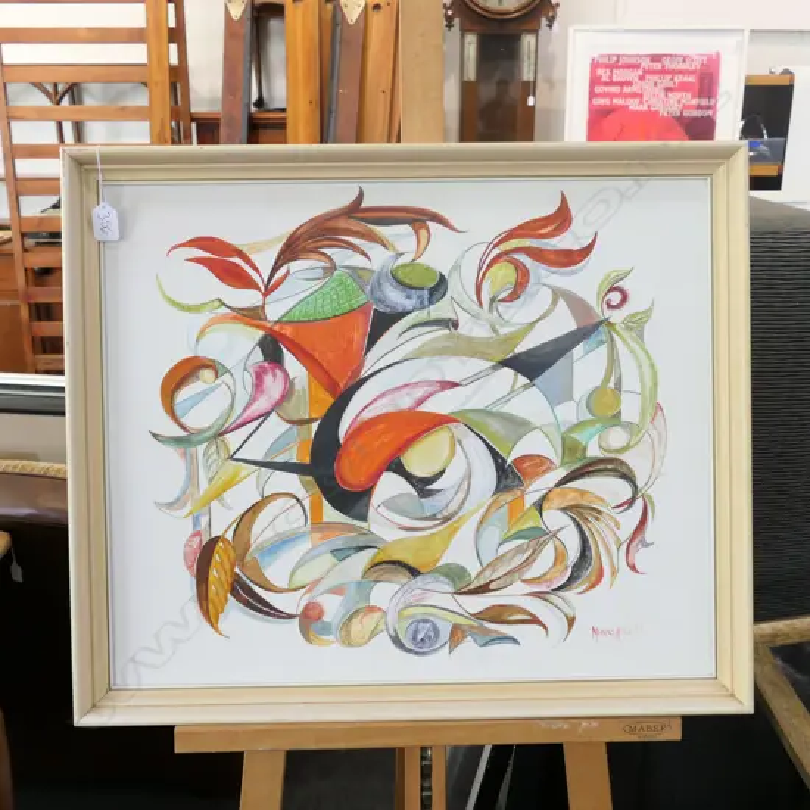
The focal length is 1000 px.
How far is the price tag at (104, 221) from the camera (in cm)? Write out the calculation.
Edges: (103, 201), (107, 242)
True span ≈ 4.1 cm
Span in pixels = √((107 − 103)² + (242 − 201)²) = 41 px
Depth = focal length × true span ÷ span in pixels = 1000 × 4.1 ÷ 41 = 100.0 cm
